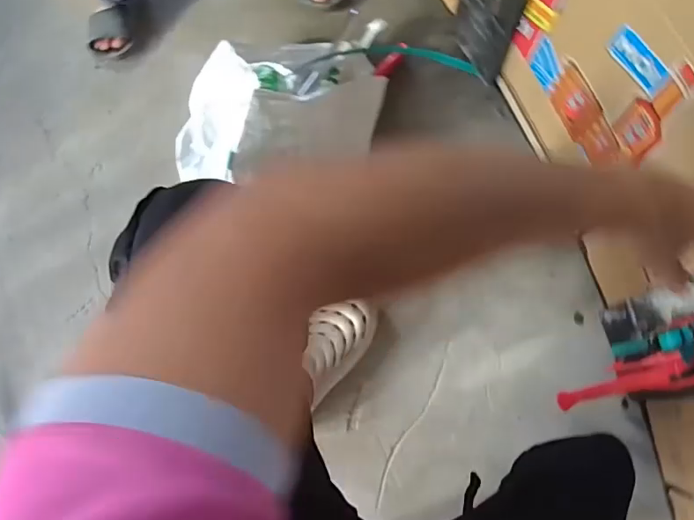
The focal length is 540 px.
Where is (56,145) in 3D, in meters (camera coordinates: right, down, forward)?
(-0.545, -0.241, 0.915)

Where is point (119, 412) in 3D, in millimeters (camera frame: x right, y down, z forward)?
(-73, 47, 156)

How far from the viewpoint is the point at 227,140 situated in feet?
2.860

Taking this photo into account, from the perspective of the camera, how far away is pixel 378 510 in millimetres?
744

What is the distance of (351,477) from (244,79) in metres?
0.650

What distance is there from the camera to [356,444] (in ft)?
2.493

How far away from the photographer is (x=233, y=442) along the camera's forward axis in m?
0.156

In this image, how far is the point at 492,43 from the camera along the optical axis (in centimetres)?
80.7

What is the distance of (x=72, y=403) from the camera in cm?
16.0

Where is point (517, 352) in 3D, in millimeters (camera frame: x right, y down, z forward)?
(265, 137, 800)

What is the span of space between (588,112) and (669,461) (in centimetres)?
51.3

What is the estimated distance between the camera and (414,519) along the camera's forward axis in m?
0.753

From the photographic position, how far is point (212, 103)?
87.2 centimetres

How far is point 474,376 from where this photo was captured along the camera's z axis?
31.06 inches
